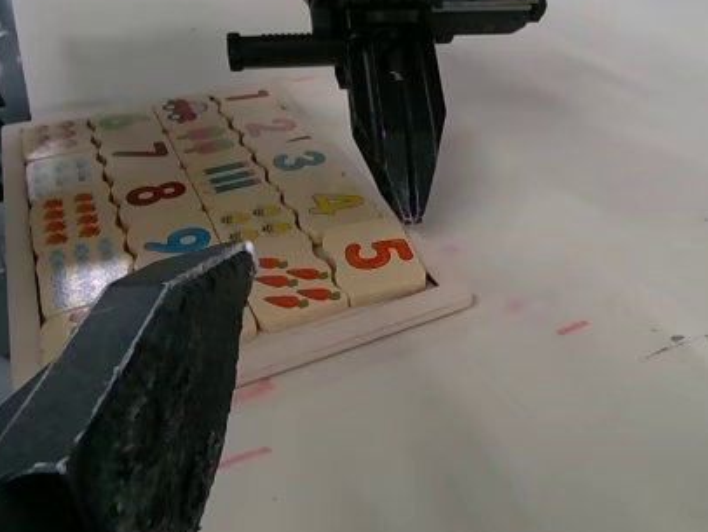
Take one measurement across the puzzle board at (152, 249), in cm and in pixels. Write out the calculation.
Actual size ≈ 13.1 cm
Edges: (8, 273), (390, 211)
Apparent size = √((390 − 8)² + (273 − 211)²) = 387 px
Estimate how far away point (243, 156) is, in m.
0.284
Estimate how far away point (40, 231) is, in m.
0.237
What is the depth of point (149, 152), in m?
0.286
